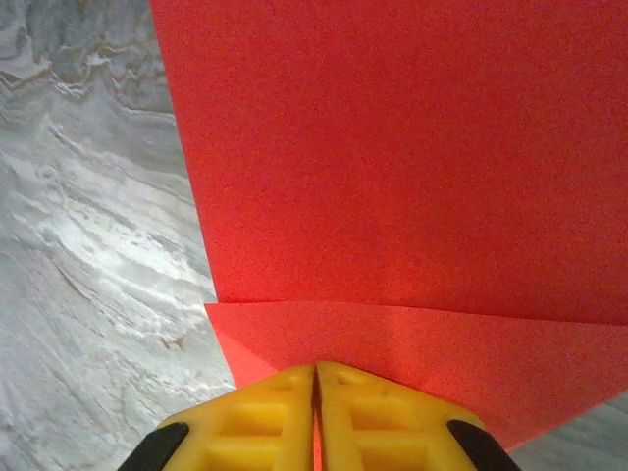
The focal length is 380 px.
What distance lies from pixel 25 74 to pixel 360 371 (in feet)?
0.51

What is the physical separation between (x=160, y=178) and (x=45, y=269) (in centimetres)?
9.2

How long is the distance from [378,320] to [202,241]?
0.06 m

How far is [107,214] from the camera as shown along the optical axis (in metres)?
0.13

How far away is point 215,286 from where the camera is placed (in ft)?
0.34

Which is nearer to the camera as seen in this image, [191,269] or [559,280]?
[559,280]

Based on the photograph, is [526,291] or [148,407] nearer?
[526,291]

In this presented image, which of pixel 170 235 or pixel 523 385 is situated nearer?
pixel 523 385

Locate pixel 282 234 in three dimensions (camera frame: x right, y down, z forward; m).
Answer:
(-0.008, 0.000, 0.088)

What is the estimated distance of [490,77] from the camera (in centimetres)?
6.0

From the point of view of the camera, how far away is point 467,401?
74 mm

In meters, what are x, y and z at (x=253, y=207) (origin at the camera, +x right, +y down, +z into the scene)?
(-0.014, -0.007, 0.090)

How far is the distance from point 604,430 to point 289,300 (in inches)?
2.50

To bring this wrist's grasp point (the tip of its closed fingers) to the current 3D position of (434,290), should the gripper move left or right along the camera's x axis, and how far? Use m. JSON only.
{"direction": "right", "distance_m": 0.022}

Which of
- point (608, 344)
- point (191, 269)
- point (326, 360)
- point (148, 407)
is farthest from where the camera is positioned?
point (148, 407)

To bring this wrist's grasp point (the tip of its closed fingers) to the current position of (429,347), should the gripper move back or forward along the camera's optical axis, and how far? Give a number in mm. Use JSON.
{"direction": "back", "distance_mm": 18}

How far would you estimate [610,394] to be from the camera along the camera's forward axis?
0.205 ft

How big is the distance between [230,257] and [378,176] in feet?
0.15

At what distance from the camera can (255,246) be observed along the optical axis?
0.303 ft

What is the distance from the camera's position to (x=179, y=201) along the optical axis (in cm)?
10.9

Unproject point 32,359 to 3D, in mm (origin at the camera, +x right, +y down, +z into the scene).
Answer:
(-141, 62, 190)

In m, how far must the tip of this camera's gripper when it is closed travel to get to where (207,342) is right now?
0.04

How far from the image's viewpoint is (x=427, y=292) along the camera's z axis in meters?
0.07

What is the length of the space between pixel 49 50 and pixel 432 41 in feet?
0.43

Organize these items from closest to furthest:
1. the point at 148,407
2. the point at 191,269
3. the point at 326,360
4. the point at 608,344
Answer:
the point at 608,344 → the point at 326,360 → the point at 191,269 → the point at 148,407

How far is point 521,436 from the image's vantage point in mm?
71

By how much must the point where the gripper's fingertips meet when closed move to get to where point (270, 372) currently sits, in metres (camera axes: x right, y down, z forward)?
(-0.013, 0.000, 0.005)
